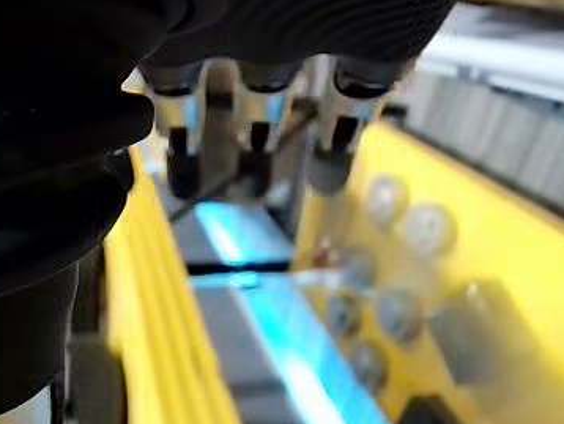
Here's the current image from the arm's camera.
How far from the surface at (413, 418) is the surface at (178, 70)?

30 in

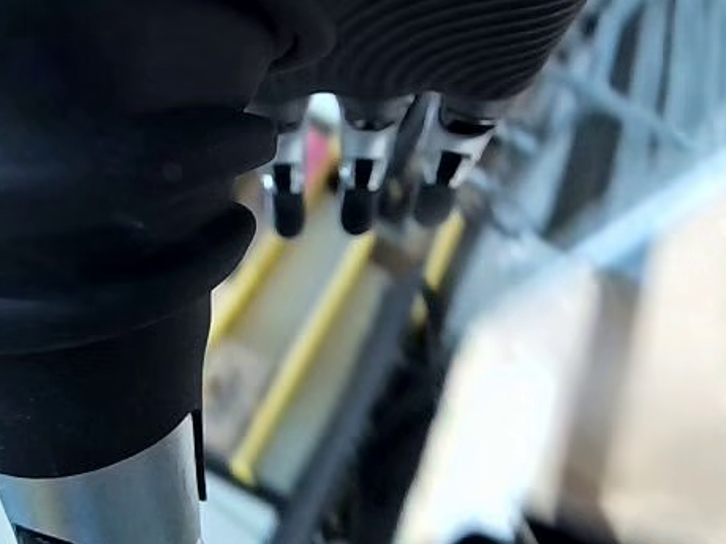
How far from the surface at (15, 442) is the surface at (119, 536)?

1 in

